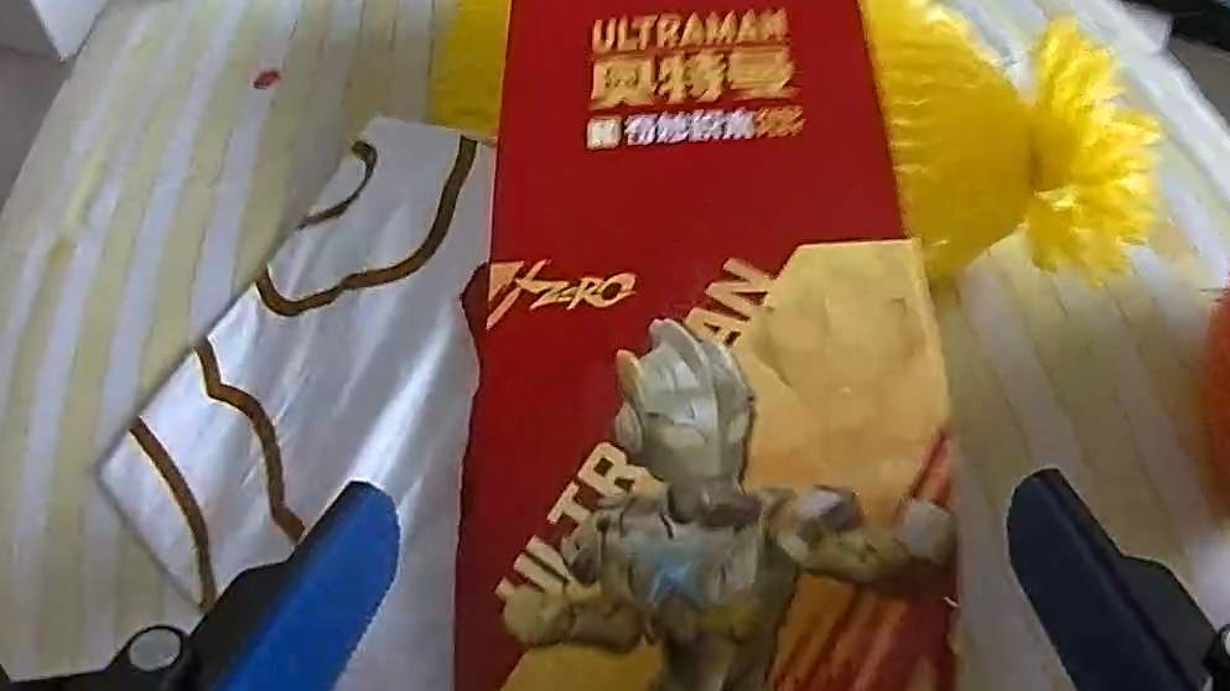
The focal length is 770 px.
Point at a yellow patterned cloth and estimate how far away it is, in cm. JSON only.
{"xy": [205, 118], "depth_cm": 20.8}
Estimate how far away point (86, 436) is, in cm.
14.2
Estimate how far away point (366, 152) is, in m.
0.173
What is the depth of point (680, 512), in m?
0.116
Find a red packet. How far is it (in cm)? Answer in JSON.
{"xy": [706, 543], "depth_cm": 11.4}
